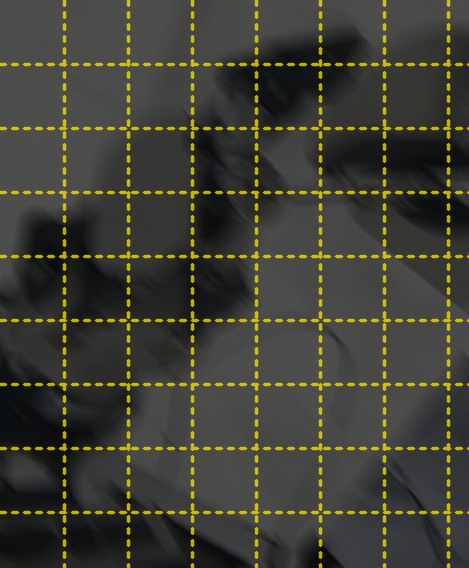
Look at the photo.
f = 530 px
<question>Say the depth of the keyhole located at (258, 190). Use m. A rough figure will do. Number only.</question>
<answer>0.16</answer>
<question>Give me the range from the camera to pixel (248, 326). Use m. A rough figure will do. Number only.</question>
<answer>0.58</answer>
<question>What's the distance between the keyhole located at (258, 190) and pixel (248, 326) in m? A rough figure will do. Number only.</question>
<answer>0.42</answer>
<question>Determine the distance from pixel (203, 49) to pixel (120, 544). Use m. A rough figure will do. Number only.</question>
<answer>0.38</answer>
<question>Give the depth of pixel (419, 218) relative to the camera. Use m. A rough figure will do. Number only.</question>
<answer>0.10</answer>
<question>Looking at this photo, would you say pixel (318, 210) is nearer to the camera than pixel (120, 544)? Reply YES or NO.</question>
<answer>NO</answer>
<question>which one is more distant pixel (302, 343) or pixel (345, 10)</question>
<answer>pixel (302, 343)</answer>
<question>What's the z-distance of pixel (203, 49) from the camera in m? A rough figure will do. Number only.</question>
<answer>0.45</answer>
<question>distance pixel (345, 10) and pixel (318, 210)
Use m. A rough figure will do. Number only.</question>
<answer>0.18</answer>
